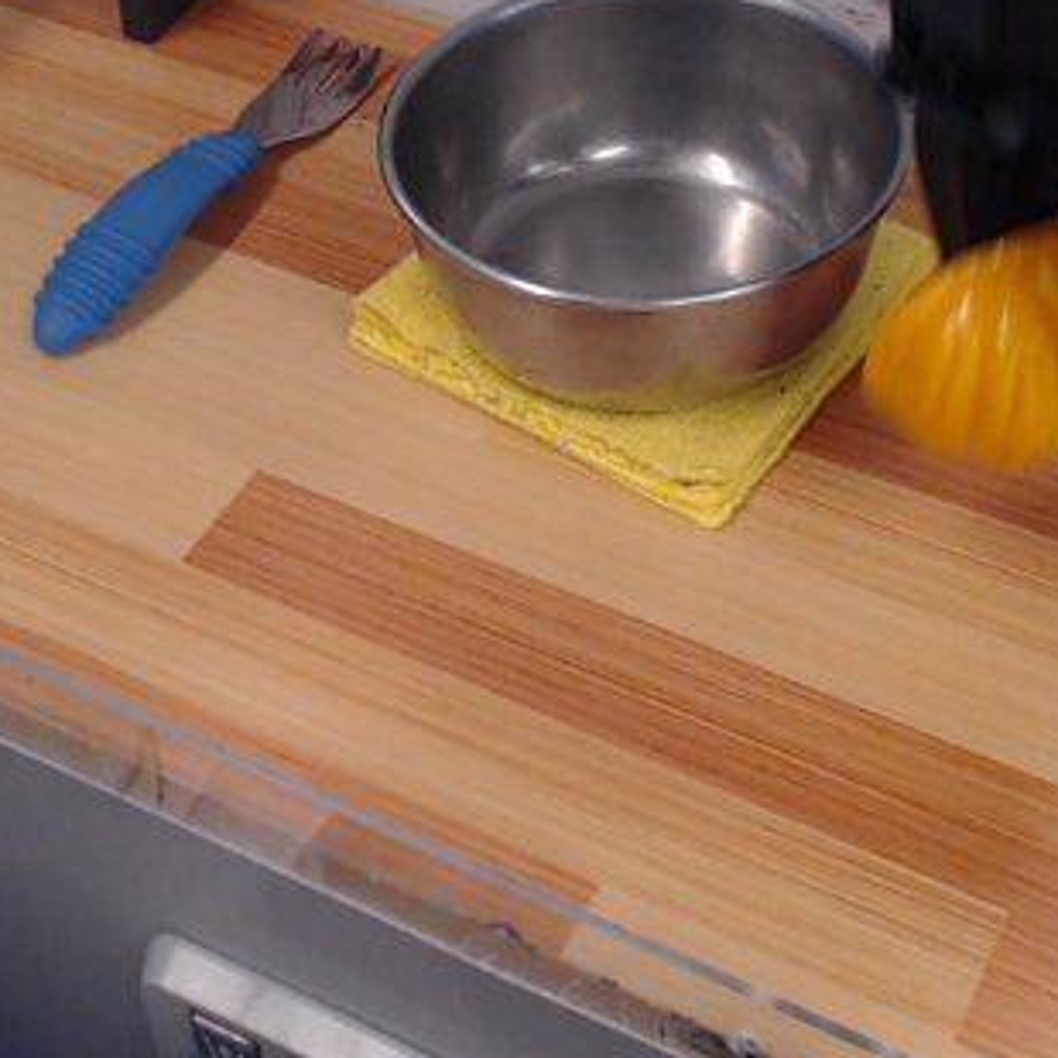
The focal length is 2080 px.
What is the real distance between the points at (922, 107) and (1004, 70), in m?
0.026
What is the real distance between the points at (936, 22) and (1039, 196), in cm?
4.8
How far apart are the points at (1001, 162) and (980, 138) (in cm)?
1.0
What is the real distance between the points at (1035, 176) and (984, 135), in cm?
1.2
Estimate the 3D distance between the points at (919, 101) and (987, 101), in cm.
1.3
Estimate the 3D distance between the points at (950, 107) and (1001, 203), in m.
0.026
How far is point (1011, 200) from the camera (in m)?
0.404
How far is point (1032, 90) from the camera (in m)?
0.363
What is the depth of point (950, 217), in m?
0.404
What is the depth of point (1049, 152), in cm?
38.2
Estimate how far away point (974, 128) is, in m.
0.387
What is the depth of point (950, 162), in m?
0.393
